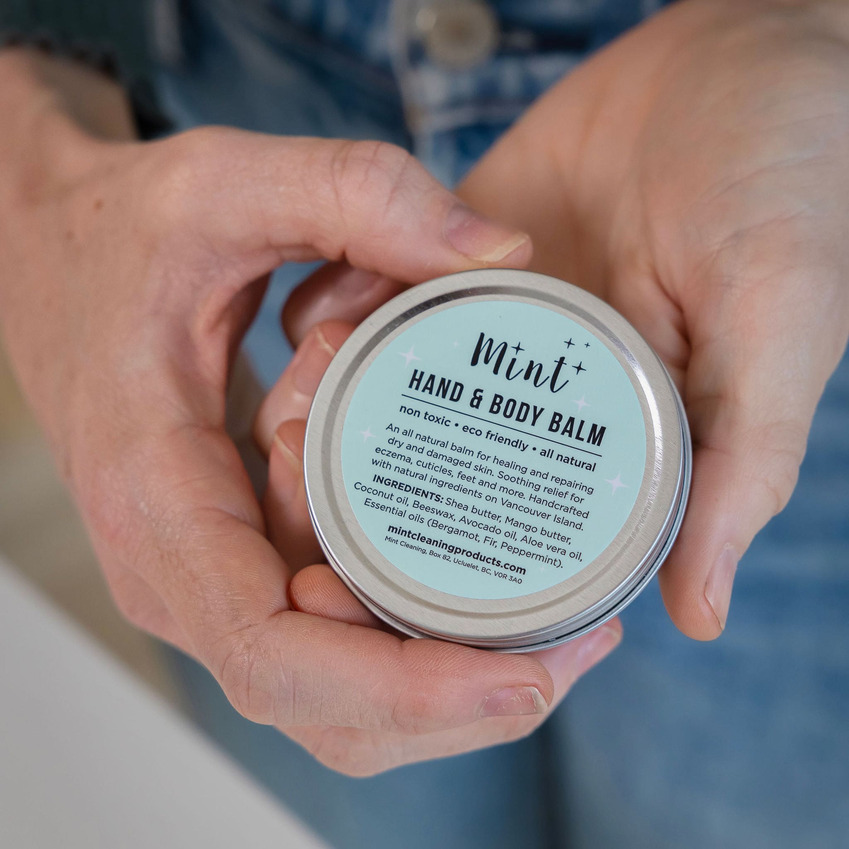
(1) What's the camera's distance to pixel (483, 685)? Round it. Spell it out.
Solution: eight inches
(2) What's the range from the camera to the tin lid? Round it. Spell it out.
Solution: eight inches
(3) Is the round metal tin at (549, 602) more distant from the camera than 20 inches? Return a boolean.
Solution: false
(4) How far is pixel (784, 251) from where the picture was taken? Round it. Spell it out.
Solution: nine inches
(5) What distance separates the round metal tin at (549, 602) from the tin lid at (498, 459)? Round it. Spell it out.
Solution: one inch
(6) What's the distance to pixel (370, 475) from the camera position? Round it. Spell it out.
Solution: eight inches
